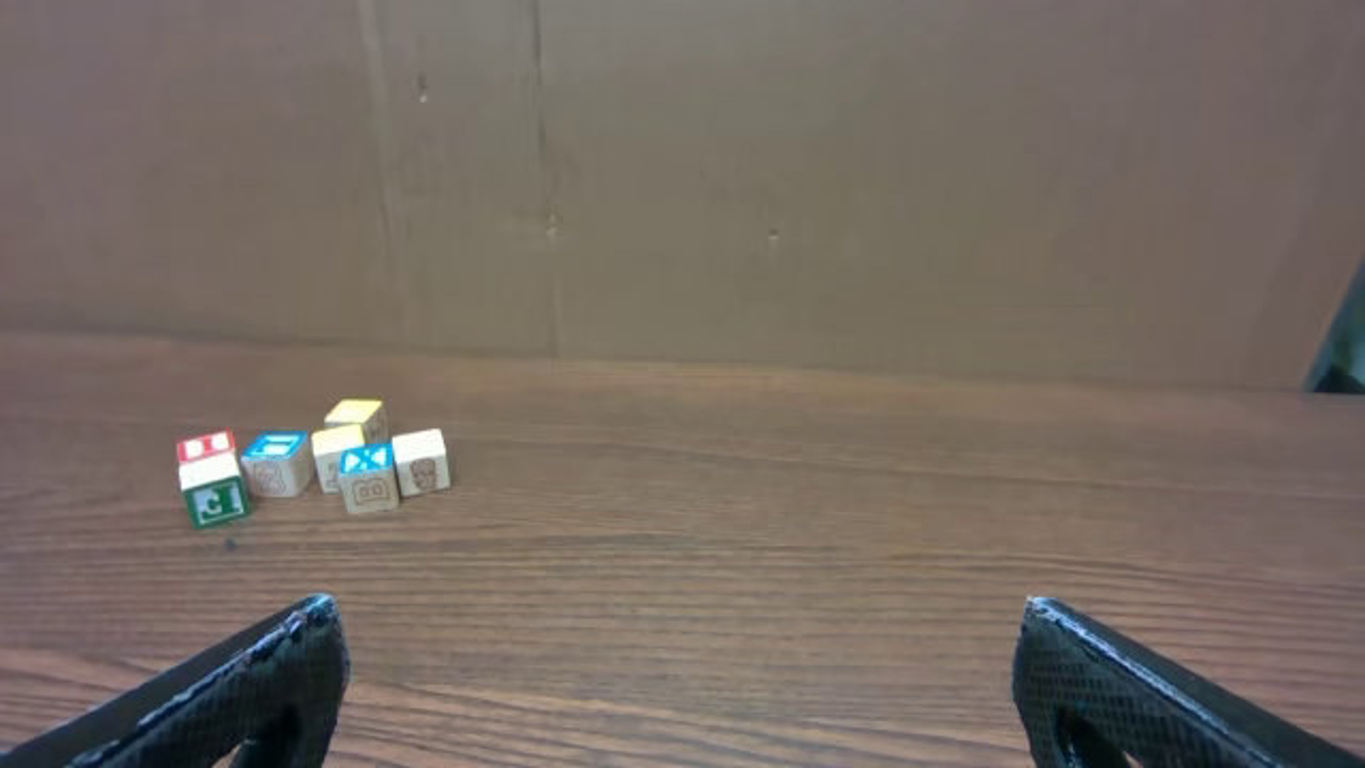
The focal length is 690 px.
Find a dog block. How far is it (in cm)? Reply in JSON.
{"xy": [419, 446], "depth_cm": 44.1}
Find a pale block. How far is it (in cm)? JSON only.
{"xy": [367, 478], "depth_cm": 41.5}
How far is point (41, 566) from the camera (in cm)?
37.9
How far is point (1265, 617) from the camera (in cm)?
35.4
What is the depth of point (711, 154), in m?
0.563
